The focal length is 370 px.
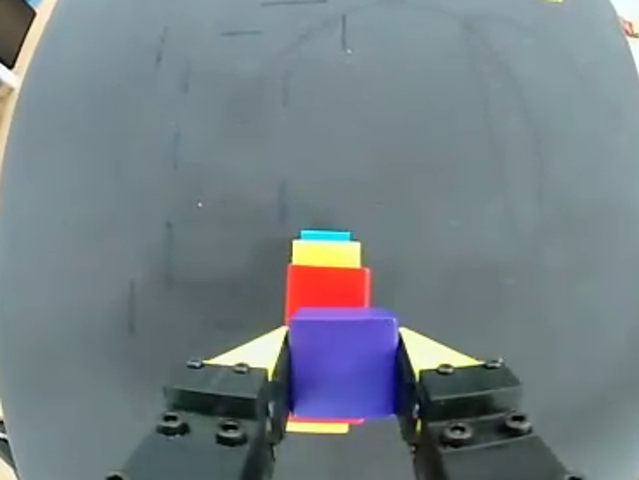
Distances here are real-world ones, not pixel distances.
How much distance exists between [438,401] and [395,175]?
0.207 m

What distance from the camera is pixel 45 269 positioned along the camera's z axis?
0.254 m

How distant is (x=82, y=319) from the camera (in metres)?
0.250

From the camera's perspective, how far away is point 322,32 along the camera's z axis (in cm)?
26.7

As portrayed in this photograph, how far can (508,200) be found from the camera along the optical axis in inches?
9.96

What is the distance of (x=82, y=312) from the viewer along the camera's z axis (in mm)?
250

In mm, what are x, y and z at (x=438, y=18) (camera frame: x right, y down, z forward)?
(105, -195, 268)

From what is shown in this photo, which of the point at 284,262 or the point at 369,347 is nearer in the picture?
the point at 369,347

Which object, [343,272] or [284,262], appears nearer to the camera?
[343,272]

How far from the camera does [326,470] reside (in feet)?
0.780

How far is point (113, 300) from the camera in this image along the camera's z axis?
0.251 meters

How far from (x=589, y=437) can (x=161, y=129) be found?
0.464 meters

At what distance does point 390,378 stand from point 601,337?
0.270 meters

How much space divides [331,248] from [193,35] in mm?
239

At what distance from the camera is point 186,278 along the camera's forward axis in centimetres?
25.2

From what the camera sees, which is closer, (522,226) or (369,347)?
(369,347)

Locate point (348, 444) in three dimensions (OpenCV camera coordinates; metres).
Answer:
(0.019, 0.152, 0.239)

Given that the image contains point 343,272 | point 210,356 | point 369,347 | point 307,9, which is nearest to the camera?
point 369,347

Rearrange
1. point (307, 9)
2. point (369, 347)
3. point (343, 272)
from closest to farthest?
point (369, 347) < point (343, 272) < point (307, 9)

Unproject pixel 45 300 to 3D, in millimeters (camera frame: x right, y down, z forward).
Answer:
(-240, 61, 251)

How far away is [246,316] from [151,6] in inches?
11.84

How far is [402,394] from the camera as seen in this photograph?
9.1 cm

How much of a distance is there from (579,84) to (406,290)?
26.1 centimetres
